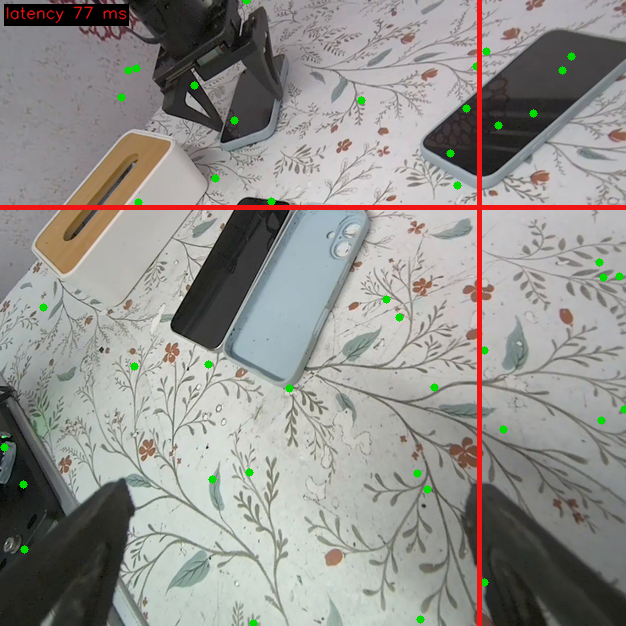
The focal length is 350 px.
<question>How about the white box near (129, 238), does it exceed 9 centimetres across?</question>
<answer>Yes.</answer>
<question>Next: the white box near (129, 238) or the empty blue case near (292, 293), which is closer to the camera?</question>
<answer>The empty blue case.</answer>
